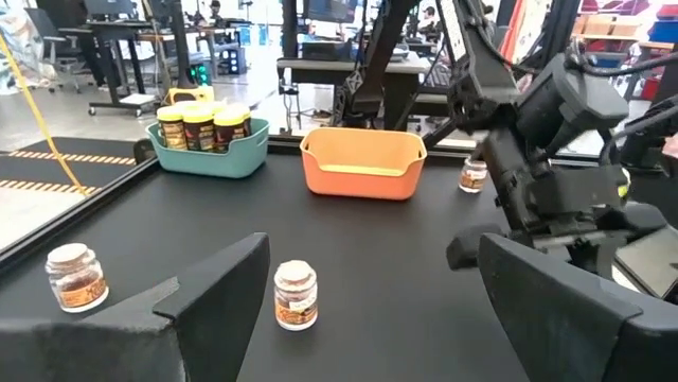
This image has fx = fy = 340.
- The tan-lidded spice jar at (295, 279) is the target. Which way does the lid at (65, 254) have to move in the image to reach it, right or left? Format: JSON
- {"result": "right"}
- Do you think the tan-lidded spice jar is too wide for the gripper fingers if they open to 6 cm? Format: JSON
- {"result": false}
